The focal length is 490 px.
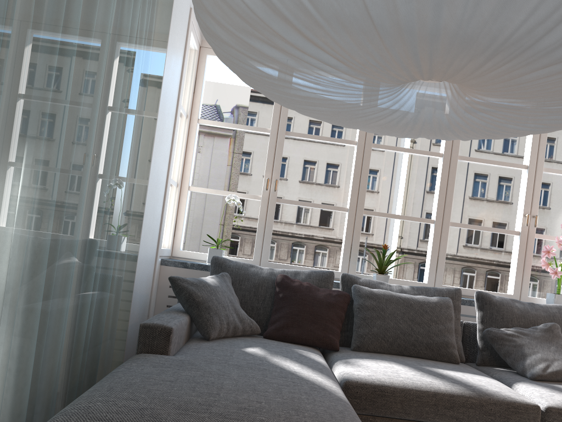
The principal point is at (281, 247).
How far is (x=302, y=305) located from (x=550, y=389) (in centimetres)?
140

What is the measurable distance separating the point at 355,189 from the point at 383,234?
176 ft

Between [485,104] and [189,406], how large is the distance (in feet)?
4.18

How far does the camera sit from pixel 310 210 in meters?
59.3

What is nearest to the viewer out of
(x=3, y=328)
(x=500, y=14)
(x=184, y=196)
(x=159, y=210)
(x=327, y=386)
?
(x=500, y=14)

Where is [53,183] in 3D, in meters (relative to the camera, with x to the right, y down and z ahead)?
(-0.76, -0.21, 1.61)

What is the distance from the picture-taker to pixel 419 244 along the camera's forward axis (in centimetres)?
5257

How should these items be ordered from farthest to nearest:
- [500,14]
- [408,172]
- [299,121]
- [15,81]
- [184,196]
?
1. [299,121]
2. [408,172]
3. [184,196]
4. [15,81]
5. [500,14]

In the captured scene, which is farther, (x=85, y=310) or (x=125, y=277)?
(x=125, y=277)

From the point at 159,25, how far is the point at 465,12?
6.75 ft

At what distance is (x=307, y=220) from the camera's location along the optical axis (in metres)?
59.3

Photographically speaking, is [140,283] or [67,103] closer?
[67,103]

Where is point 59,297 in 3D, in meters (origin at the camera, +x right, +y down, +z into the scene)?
(-0.81, 0.18, 1.78)

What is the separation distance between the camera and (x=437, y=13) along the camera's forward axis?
3.30 ft

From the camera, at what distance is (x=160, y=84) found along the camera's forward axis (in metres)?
2.79

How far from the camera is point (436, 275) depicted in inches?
150

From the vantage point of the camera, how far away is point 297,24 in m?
1.15

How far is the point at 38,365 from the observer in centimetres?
168

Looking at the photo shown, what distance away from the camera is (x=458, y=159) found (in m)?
3.84

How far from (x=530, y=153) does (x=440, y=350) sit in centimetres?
196

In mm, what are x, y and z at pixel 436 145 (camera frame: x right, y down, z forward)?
(16750, -10969, 52432)

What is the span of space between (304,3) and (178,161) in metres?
16.7

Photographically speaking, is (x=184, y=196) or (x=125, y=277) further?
(x=184, y=196)
